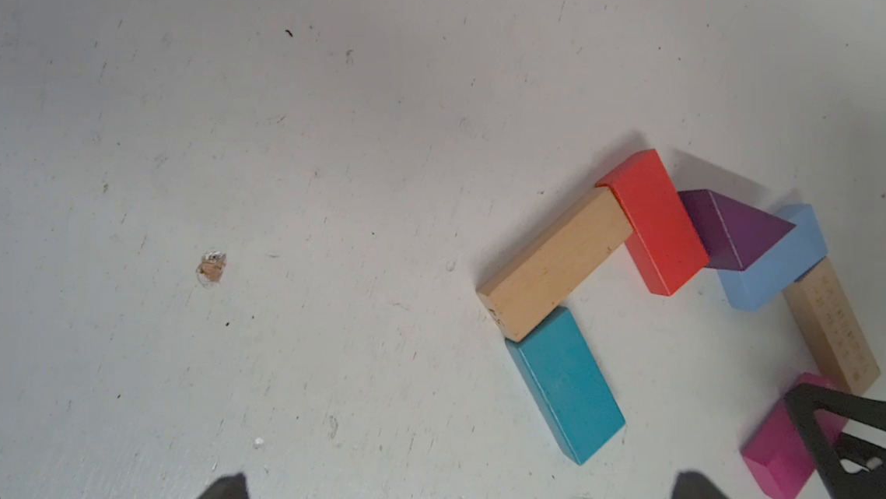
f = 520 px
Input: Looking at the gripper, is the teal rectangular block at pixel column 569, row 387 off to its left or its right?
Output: Right.
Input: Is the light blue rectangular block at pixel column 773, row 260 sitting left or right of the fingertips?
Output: Right.
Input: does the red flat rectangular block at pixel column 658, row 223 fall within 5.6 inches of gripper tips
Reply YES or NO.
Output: NO.
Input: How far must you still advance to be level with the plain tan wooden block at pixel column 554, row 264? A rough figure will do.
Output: 5 inches.
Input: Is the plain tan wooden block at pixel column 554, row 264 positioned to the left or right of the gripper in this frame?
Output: Right.
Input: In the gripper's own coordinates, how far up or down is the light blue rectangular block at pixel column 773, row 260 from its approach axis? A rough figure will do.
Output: Down by 3 inches.
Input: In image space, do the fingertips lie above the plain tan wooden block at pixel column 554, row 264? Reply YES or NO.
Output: NO.
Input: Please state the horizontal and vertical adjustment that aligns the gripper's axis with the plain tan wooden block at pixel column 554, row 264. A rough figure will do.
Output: Right by 2 inches; down by 2 inches.
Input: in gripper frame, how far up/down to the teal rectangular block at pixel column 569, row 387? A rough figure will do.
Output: Down by 4 inches.
